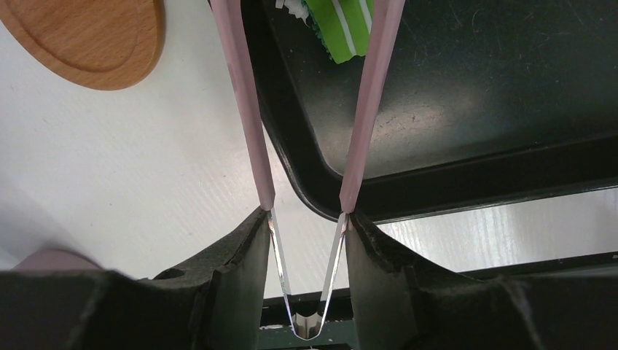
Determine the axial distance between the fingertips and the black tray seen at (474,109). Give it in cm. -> 4.8 cm
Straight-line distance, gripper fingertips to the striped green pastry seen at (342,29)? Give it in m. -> 0.087 m
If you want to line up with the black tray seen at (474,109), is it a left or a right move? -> Right
